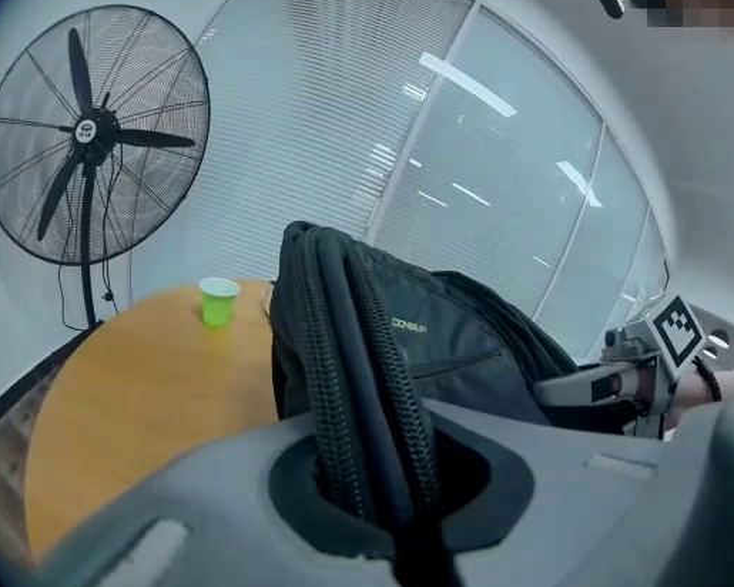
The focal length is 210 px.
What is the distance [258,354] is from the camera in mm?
351

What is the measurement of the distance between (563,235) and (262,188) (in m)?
1.555

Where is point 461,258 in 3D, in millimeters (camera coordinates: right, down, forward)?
(433, -164, 930)

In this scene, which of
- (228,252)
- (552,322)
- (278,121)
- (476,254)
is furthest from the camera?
(552,322)

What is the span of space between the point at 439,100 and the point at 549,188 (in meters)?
0.729

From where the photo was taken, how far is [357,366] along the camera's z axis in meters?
0.076

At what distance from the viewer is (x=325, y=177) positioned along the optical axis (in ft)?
2.504

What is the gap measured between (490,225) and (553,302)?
0.737m

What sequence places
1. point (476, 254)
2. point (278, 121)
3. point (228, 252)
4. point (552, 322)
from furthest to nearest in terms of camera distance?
point (552, 322) > point (476, 254) > point (228, 252) > point (278, 121)

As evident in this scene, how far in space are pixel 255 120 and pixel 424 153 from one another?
675 millimetres

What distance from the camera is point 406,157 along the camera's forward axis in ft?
2.501

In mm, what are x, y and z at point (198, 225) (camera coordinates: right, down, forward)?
(-696, -278, 757)

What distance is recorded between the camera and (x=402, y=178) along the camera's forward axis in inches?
31.31

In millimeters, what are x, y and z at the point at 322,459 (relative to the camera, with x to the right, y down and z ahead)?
(-16, 56, 62)

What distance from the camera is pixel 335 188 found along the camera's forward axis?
78.2cm

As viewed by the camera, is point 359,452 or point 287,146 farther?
point 287,146

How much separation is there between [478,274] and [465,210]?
317mm

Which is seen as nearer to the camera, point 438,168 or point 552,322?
point 438,168

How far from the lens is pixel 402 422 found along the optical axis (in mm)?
69

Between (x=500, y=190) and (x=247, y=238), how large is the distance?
1.129m

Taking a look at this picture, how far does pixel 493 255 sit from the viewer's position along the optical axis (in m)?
0.941

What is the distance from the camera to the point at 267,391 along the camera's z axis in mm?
286

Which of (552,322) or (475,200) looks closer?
(475,200)
